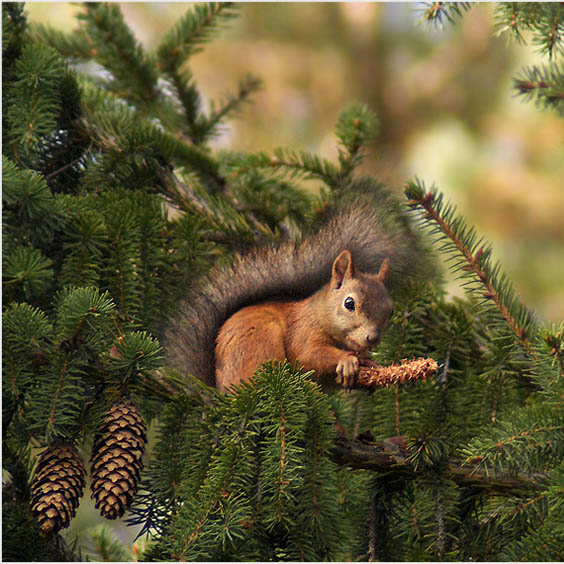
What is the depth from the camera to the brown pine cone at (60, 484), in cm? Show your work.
Edges: (64, 444), (49, 534)
Actual size across the view: about 7.0 cm
Size in pixels = sqrt((64 - 49)^2 + (534 - 444)^2) = 91 px
Focal length: about 10190 px
Depth = focal length * actual size / size in pixels = 10190 * 7.0 / 91 = 783.8 cm
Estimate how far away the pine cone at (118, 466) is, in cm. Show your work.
Edges: (127, 399), (108, 520)
Actual size across the view: about 9.4 cm
Size in pixels = sqrt((127 - 108)^2 + (520 - 399)^2) = 122 px
Depth = focal length * actual size / size in pixels = 10190 * 9.4 / 122 = 785.1 cm
